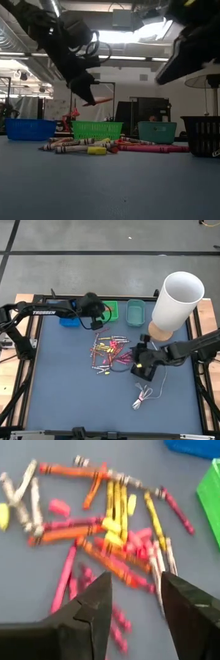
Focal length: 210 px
The crayons at (82, 532) has a depth from the camera of 24.5 centimetres.
From where the picture was taken, the spot at pixel (119, 544) is about 25.3 centimetres away.
The vector from the crayons at (82, 532) to the spot at pixel (74, 563) has a length of 3.8 centimetres.
The distance from the spot at pixel (119, 544) to the spot at pixel (117, 520) is 3.5 centimetres.
Ranking the spot at pixel (24, 510) and the spot at pixel (52, 462) by depth, the farther comes out as the spot at pixel (52, 462).
Measured from the camera, the spot at pixel (117, 520) is 26.8 centimetres away.
The z-distance from the camera to the spot at pixel (56, 510) is 24.6 centimetres.
